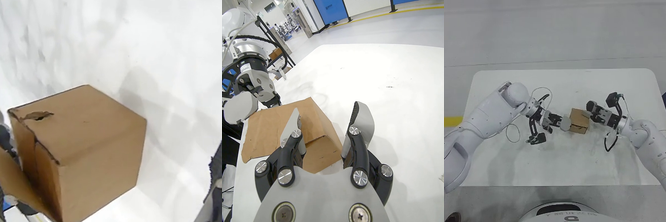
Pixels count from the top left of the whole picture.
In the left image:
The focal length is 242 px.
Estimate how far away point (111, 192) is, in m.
0.206
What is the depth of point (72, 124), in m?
0.178
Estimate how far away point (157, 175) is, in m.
0.205
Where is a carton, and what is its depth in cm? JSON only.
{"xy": [105, 130], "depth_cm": 17.6}
